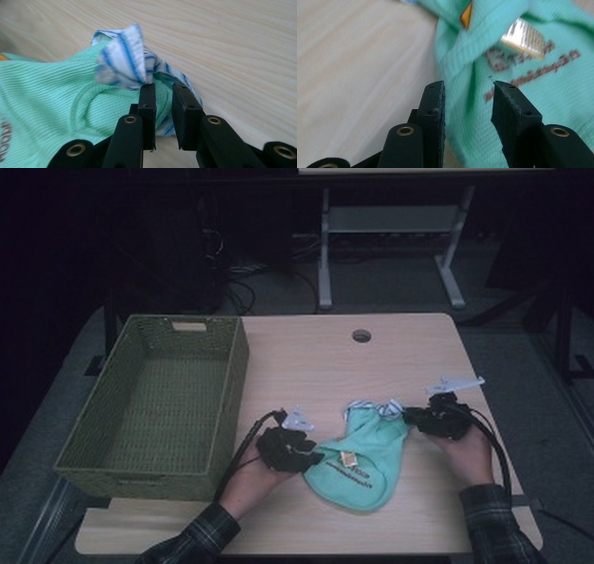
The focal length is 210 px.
| the green cloth at (544, 81) → the gold tag at (523, 38) length | 3.7 centimetres. |
| viewer distance to the gold tag at (523, 38) | 15.6 centimetres. |
| the green cloth at (544, 81) observed depth | 15.9 centimetres. |
| pixel (517, 133) depth (from camera) | 7.4 centimetres. |
| pixel (518, 133) depth estimate | 7.4 centimetres. |
| camera proximity pixel (533, 122) vs pixel (520, 37) | Pixel (533, 122). |
| pixel (465, 110) range from camera | 12.9 centimetres. |
